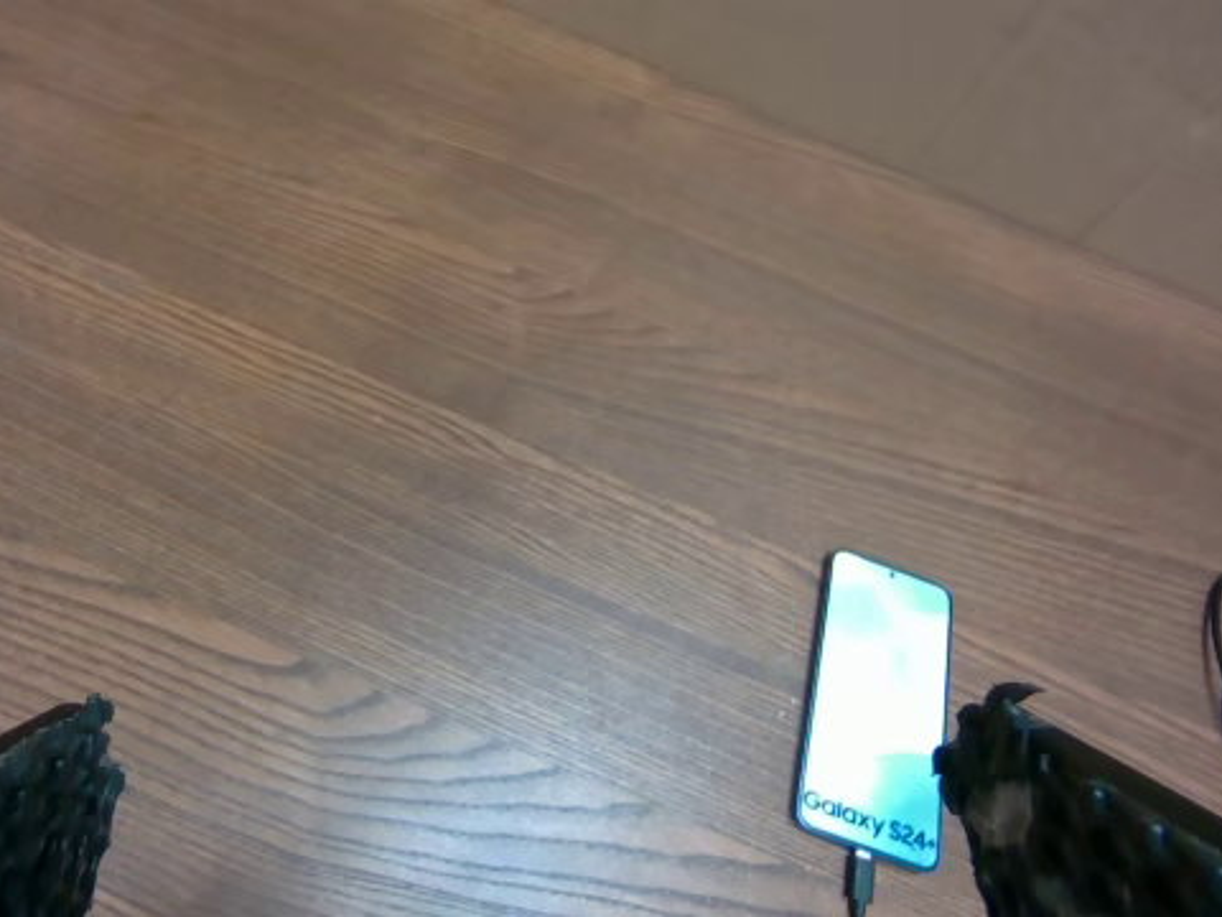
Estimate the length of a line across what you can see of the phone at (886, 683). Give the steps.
Physical span: about 15.4 cm
Opposite edges: (864, 849), (901, 572)
Span in pixels = sqrt((901 - 864)^2 + (849 - 572)^2) = 279 px
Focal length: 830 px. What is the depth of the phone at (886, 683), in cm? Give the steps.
Depth = focal length * physical span / span in pixels = 830 * 15.4 / 279 = 45.8 cm
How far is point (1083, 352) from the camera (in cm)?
60.7
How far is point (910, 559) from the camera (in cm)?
49.3
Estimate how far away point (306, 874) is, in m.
0.358
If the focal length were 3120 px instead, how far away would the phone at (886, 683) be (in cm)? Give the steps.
Depth = focal length * physical span / span in pixels = 3120 * 15.4 / 279 = 172.2 cm
